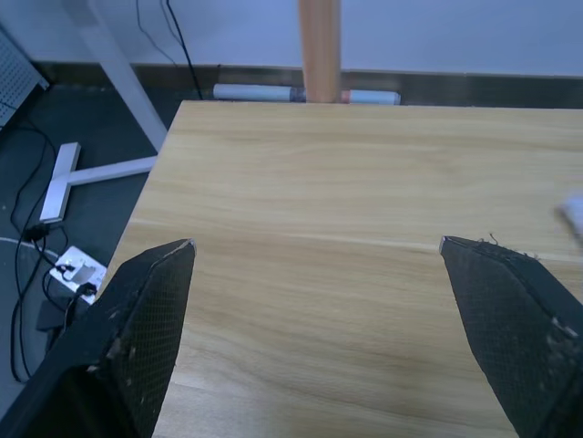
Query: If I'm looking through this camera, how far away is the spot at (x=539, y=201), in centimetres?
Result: 17.8 cm.
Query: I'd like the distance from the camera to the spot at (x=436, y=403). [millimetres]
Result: 138 mm.
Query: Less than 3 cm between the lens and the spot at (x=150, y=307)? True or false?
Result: False.
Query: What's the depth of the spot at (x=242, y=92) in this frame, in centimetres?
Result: 113.4 cm.
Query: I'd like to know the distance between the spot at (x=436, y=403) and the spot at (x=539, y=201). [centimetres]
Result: 11.4 cm.
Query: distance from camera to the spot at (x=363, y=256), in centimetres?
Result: 17.7 cm.
